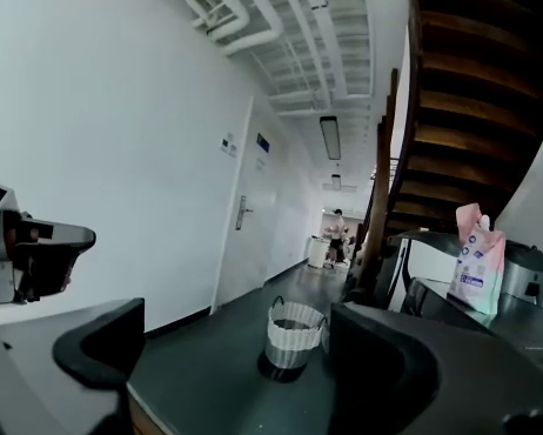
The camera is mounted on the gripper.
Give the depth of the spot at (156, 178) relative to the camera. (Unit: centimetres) 84.1 cm from the camera.
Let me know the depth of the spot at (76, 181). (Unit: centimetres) Estimated at 46.9 cm.
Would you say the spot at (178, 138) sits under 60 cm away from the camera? no
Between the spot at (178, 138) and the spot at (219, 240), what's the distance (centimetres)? Around 85.9 cm, point to point.
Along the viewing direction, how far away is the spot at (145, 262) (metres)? I'd say 0.834 m.
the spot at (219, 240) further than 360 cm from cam no
